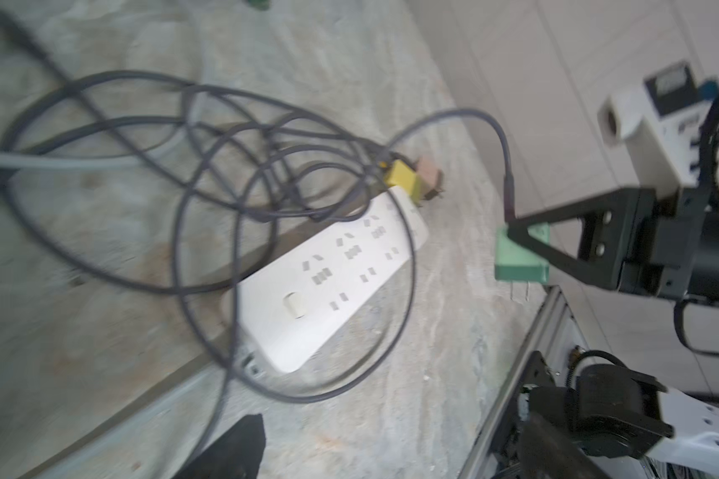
Q1. Were this image turned on its side counterclockwise, would the white power strip be shown below or above the green charger?
A1. below

Q2. If a cloth is pulled across the picture starting from the right edge, which gets covered first: the white power strip or the green charger?
A2. the green charger

